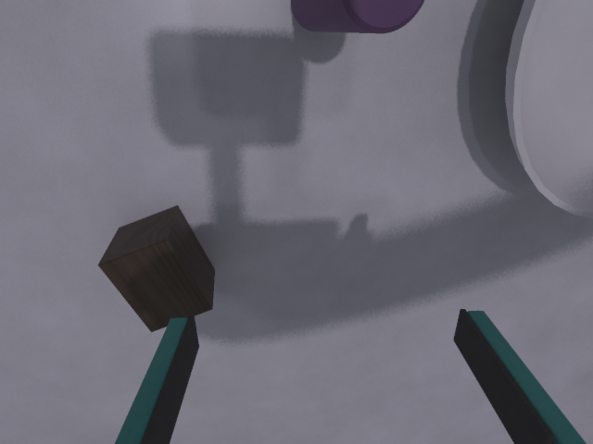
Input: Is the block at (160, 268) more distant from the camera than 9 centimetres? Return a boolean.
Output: true
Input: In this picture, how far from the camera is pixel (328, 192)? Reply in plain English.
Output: I'd estimate 19.4 centimetres.
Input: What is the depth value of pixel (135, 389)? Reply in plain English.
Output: It's about 24.0 centimetres away.
